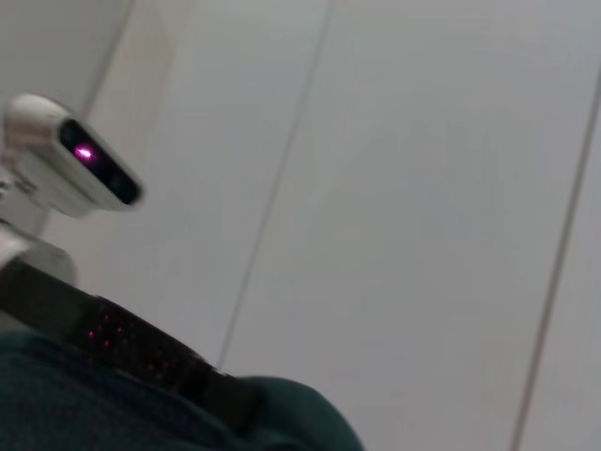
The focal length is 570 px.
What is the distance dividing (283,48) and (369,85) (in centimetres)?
18.7

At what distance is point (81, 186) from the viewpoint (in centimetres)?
32.8

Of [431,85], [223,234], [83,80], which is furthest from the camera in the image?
[83,80]

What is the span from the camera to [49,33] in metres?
1.248

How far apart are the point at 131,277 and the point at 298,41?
0.420 metres

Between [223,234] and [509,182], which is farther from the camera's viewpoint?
[223,234]

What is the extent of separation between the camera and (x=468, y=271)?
48.5 cm

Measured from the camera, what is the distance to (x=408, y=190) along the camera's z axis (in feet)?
1.818

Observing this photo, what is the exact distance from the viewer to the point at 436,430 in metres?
0.462

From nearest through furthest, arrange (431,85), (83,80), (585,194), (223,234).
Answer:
1. (585,194)
2. (431,85)
3. (223,234)
4. (83,80)

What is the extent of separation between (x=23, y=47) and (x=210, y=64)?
57.8 cm

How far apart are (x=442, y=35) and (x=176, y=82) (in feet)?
1.666

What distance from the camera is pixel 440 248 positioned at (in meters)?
0.509

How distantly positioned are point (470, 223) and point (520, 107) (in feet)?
0.360

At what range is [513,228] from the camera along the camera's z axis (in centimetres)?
46.9

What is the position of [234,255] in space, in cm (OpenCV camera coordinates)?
(-9.0, 3.4, 70.5)

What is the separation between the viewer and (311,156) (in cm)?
66.4

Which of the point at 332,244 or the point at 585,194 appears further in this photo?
the point at 332,244

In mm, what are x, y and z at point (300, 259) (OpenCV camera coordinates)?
(-7, 35, 625)

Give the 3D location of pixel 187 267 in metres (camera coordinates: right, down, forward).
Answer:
(-0.160, 0.053, 0.765)

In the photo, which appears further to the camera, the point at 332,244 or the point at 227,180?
the point at 227,180

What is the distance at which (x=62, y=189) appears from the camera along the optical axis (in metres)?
0.331

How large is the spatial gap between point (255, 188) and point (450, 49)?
284 millimetres
